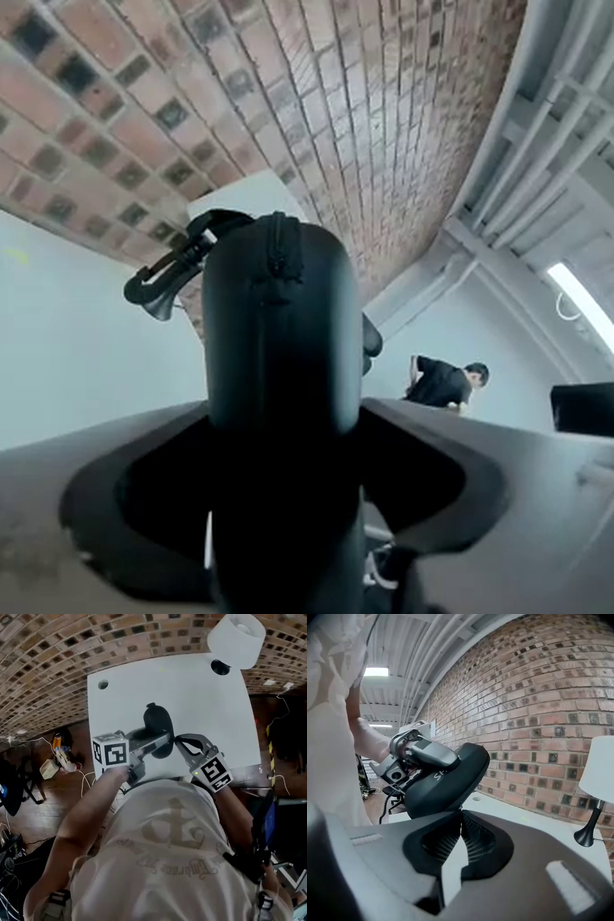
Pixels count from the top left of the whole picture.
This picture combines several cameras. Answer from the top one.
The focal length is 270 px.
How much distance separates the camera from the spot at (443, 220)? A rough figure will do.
2.3 m
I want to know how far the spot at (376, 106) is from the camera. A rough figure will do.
0.6 m
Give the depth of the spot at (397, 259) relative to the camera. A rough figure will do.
2.3 m
